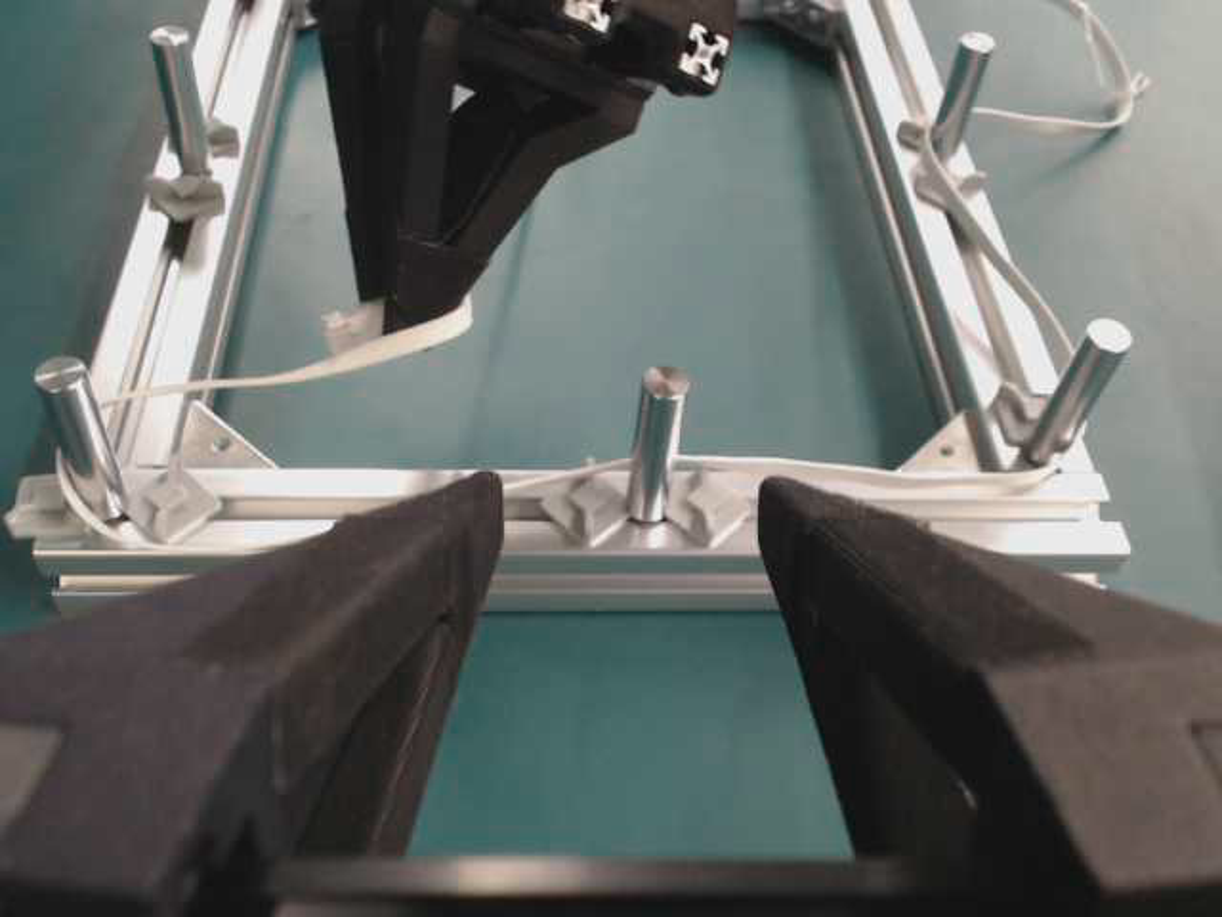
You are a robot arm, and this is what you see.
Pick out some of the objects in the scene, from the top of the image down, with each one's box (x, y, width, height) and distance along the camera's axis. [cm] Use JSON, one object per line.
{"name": "aluminum profile frame", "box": [10, 0, 1120, 613], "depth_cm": 40.3}
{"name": "silver metal peg", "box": [149, 27, 61, 149], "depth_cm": 38.8}
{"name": "silver metal peg", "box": [932, 32, 63, 128], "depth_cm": 42.4}
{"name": "silver metal peg", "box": [1023, 319, 109, 147], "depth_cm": 32.9}
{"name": "silver metal peg", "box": [34, 357, 92, 163], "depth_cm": 29.4}
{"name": "silver metal peg", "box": [628, 367, 63, 156], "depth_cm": 30.7}

